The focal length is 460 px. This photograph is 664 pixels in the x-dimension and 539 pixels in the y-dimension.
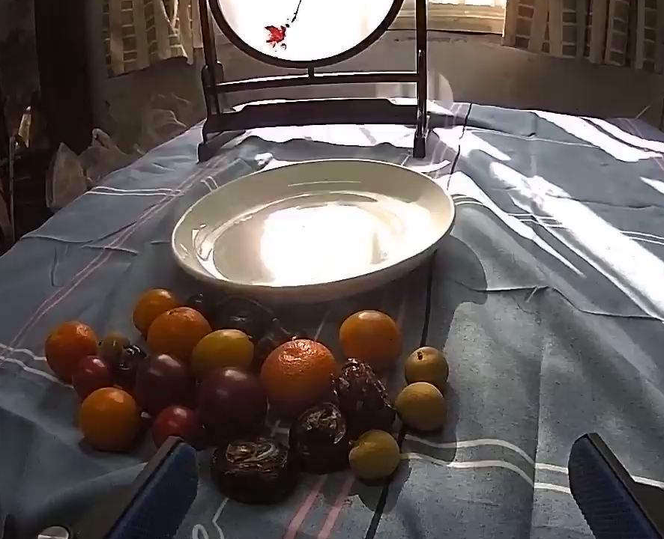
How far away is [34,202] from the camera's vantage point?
168.2 cm

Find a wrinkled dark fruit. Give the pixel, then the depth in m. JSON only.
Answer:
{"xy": [254, 467], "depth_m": 0.203}

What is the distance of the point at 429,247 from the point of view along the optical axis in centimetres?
33.8

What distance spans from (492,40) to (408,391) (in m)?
1.253

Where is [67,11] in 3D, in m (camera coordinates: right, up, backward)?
(-1.050, 1.013, -1.372)

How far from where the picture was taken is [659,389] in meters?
0.231

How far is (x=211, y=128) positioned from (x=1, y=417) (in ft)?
1.951

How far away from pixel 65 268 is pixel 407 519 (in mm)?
445

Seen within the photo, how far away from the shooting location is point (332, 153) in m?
0.670

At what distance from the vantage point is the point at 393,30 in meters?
1.239

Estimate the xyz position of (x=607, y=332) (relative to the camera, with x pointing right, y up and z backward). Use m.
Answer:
(0.194, -0.042, -0.283)

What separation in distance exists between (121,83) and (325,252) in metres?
1.552

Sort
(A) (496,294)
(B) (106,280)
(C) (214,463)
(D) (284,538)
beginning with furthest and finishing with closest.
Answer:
(B) (106,280) → (A) (496,294) → (C) (214,463) → (D) (284,538)

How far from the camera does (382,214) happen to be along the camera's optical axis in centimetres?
45.5

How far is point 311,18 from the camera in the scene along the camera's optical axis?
0.638m

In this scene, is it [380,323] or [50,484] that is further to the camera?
[380,323]

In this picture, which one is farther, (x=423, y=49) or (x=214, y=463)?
(x=423, y=49)

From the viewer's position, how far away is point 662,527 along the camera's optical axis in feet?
0.186
